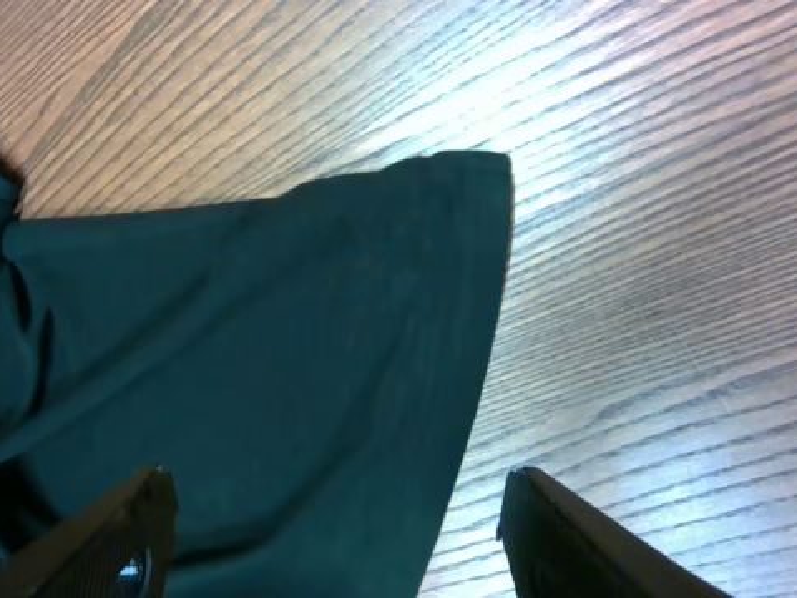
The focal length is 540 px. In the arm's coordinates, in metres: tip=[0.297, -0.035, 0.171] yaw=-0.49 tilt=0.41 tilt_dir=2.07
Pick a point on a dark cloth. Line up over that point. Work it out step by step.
Dark cloth: pixel (239, 343)
Going straight down, the gripper lands at: (468, 298)
Gap right in the picture ≈ -0.127 m
Gap up in the picture ≈ -0.037 m
Picture right, in the arm's axes = (cos(yaw), sin(yaw)) = (cos(-0.49), sin(-0.49)) = (0.882, -0.471)
Picture up, in the arm's axes = (-sin(yaw), cos(yaw)) = (0.471, 0.882)
Move = gap right * picture right + gap up * picture up = -0.127 * (0.882, -0.471) + (-0.037) * (0.471, 0.882) = (-0.129, 0.027) m
New position = tip + move = (0.297, -0.035) + (-0.129, 0.027) = (0.168, -0.008) m
Length of the move = sqrt((-0.129)^2 + 0.027^2) = 0.132 m
Lined up before moving (within 0.02 m)? 0.132 >= 0.02, so no
